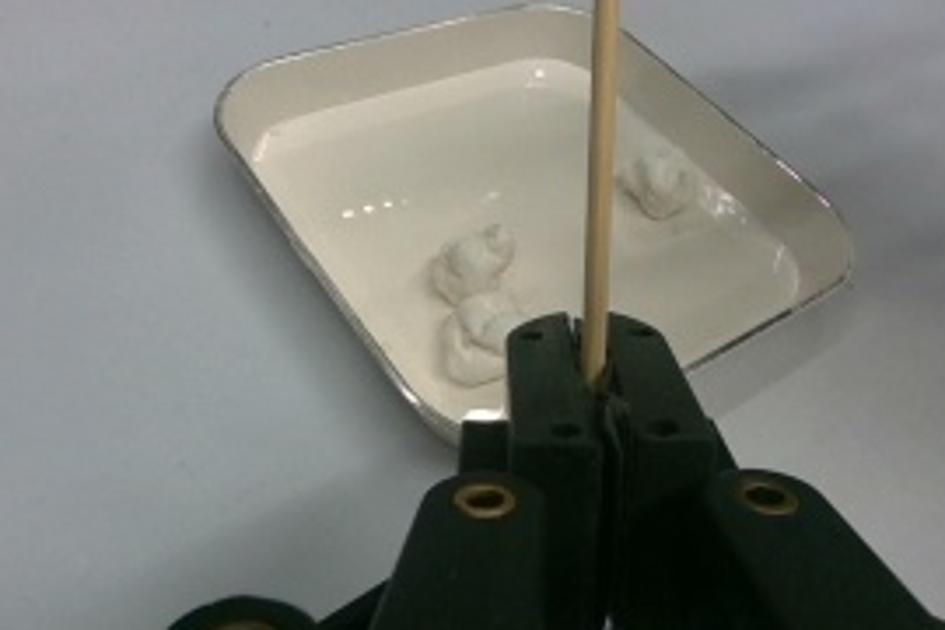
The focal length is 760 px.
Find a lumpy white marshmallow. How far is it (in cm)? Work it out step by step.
Position in the image: (474, 257)
Endpoints: (432, 281), (513, 249)
Apparent size = sqrt((513 - 432)^2 + (281 - 249)^2) = 87 px
Actual size: about 2.5 cm
Depth = focal length * actual size / apparent size = 760 * 2.5 / 87 = 21.8 cm
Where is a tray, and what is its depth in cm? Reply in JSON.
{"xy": [400, 134], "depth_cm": 24.4}
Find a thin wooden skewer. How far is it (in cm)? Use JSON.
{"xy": [593, 309], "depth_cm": 9.7}
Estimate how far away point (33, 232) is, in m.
0.20
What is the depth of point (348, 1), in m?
0.29
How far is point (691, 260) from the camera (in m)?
0.23
